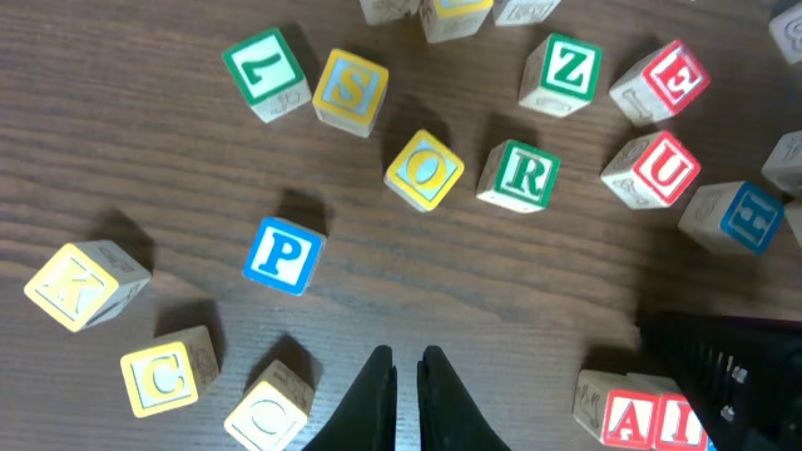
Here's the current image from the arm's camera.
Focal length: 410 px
Not the length, the width: how wide is the blue-bordered wooden cube at 288,246 (cm)?
Maybe 3.0 centimeters.

I need the actual distance from the blue block at 753,217 to the yellow block at 424,171, not the on-screen one. Answer in cm.
Looks like 18.2 centimeters.

What depth does the camera see the blue-bordered wooden cube at 288,246 at (cm)?
Its depth is about 19.4 centimeters.

Tell me how far into the scene the blue block at 753,217 sits, measured from the camera. Answer in cm.
Depth: 21.9 centimeters.

